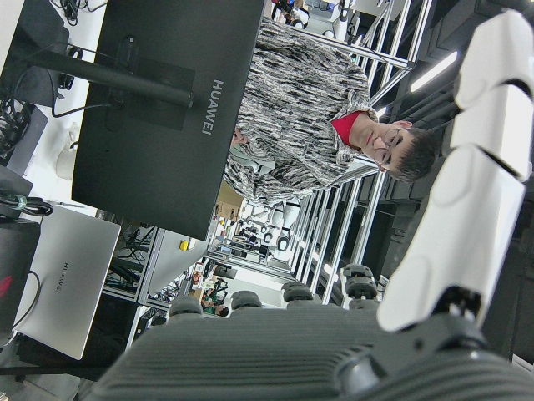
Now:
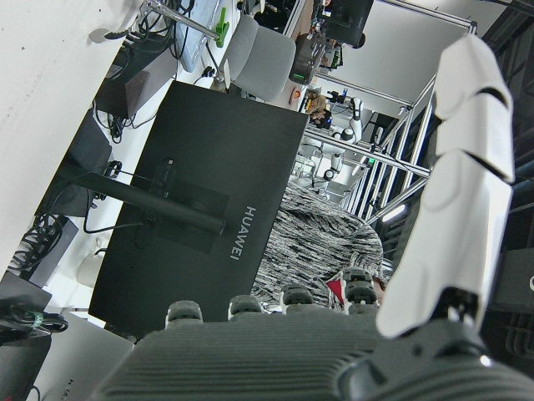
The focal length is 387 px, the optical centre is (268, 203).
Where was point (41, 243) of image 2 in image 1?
[11, 130]
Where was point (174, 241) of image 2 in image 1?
[146, 121]
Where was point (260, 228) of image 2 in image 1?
[230, 101]
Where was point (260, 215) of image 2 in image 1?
[228, 87]
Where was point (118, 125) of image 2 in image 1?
[71, 6]
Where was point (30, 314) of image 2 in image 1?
[13, 197]
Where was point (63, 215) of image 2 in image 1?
[29, 103]
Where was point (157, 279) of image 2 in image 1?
[133, 160]
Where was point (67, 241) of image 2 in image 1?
[38, 129]
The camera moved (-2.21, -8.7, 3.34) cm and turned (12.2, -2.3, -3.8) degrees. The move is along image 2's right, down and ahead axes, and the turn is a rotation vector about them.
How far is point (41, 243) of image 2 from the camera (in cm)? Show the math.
Match in image 1: (11, 130)
Lens distortion: small
Without the rotation = (11, 130) rotated by (-12.2, 2.3, 3.8) degrees = (40, 198)
Disparity in y = 198 − 243 = -45 px
Pixels from centre = 198 − 203 = -5 px
Depth = (focal length × move down − pixels from centre × move ahead) ÷ disparity = (387 × (-8.7) − (-5) × 3.34) ÷ (-45) = (-3366.9 − (-16.7)) ÷ (-45) = -3350.2 ÷ (-45) = 74.4 cm
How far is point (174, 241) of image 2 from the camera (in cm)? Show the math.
Match in image 1: (146, 121)
Lens distortion: small
Without the rotation = (146, 121) rotated by (-12.2, 2.3, 3.8) degrees = (168, 198)
Disparity in y = 198 − 241 = -43 px
Pixels from centre = 198 − 203 = -5 px
Depth = (focal length × move down − pixels from centre × move ahead) ÷ disparity = (387 × (-8.7) − (-5) × 3.34) ÷ (-43) = (-3366.9 − (-16.7)) ÷ (-43) = -3350.2 ÷ (-43) = 77.9 cm
